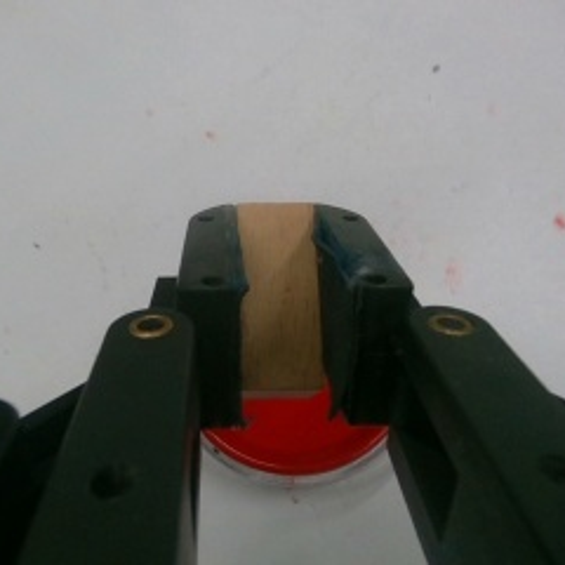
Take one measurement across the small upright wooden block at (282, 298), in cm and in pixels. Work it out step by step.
True size ≈ 4.0 cm
Opposite edges: (279, 202), (285, 395)
Apparent size = √((285 - 279)² + (395 - 202)²) = 193 px
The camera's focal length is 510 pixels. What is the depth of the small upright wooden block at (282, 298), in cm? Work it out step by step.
Distance from the camera = focal length × true size / apparent size = 510 × 4.0 / 193 = 10.6 cm
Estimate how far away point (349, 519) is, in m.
0.151
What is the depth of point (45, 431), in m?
0.070
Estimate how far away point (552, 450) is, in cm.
5.5
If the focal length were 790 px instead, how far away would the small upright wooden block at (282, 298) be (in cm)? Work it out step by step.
Distance from the camera = focal length × true size / apparent size = 790 × 4.0 / 193 = 16.4 cm
